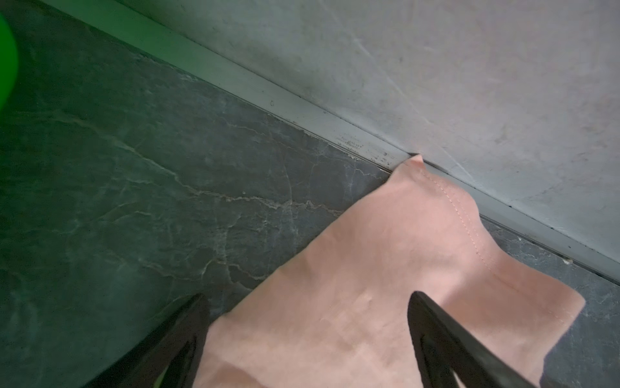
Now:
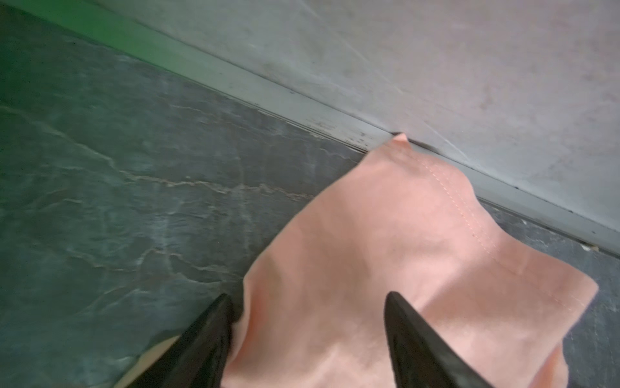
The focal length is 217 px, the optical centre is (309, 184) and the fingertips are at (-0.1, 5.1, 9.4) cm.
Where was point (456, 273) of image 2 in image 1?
[462, 285]
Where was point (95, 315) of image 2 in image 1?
[164, 321]
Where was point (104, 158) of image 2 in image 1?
[169, 173]
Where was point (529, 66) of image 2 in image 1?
[543, 115]
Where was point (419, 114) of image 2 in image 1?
[439, 141]
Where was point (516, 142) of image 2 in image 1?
[519, 170]
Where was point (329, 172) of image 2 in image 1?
[362, 189]
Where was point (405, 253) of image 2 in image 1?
[422, 264]
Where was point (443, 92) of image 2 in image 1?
[466, 126]
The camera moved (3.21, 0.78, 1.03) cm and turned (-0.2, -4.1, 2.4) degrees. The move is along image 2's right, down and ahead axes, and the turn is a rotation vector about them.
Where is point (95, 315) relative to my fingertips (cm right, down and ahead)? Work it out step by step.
Same point in image 1: (164, 321)
Lens distortion: small
Corrected for the turn = (164, 321) rotated by (0.2, 4.1, -2.4) degrees = (191, 320)
Shift in x = 191 - 95 = 96 px
Pixels from centre = 191 - 309 = -118 px
Depth = (focal length * move right - pixels from centre * move ahead) / shift = (217 * 3.21 - (-118) * 1.03) / 96 = (696.57 - (-121.54)) / 96 = 818.11 / 96 = 8.5 cm
Right of the camera ~ -8.5 cm
Down from the camera ~ 4.8 cm
Offset = (right, down, depth) - fingertips = (-8.5, 4.8, 8.5) - (-0.1, 5.1, 9.4) = (-8.4, -0.3, -0.9) cm
If I closed now, would that point be between the fingertips? no
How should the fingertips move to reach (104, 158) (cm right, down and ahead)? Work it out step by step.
Same point in image 1: (169, 173)
Lens distortion: small
Corrected for the turn = (169, 173) rotated by (0.2, 4.1, -2.4) degrees = (190, 178)
Shift in x = 190 - 104 = 86 px
Pixels from centre = 190 - 309 = -119 px
Depth = (focal length * move right - pixels from centre * move ahead) / shift = (217 * 3.21 - (-119) * 1.03) / 86 = (696.57 - (-122.57)) / 86 = 819.14 / 86 = 9.5 cm
Right of the camera = (x - centre x) * depth / focal length = (104 - 309) * 9.5 / 217 = -9.0 cm
Down from the camera = (y - centre y) * depth / focal length = (158 - 184) * 9.5 / 217 = -1.1 cm
Offset = (right, down, depth) - fingertips = (-9.0, -1.1, 9.5) - (-0.1, 5.1, 9.4) = (-8.9, -6.2, 0.1) cm
If I closed now, would that point be between the fingertips? no
